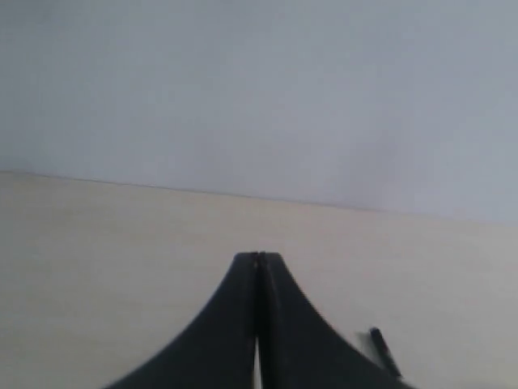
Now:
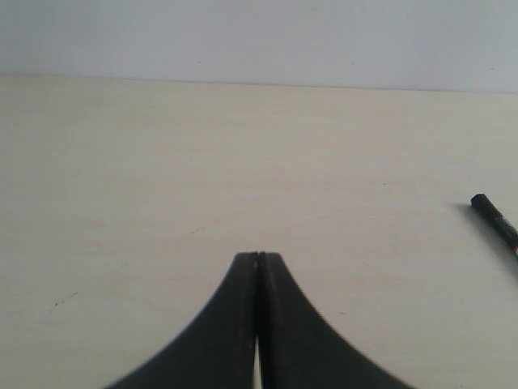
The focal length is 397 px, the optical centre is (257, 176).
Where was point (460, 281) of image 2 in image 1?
out of view
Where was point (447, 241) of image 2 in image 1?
hidden
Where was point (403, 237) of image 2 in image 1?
hidden
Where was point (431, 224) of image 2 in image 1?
hidden
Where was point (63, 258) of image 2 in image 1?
[76, 374]
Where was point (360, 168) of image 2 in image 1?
hidden
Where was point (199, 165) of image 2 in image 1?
[179, 287]
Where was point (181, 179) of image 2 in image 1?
[165, 301]
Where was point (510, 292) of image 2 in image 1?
out of view
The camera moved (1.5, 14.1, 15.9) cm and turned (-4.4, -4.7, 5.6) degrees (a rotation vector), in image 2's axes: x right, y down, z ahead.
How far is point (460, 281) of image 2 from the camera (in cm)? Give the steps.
Match in image 1: out of view, so can't triangulate
Depth by eye ~ 33.9 cm
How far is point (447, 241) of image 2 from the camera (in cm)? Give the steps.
Match in image 1: hidden, so can't triangulate
Depth by eye ~ 37.8 cm
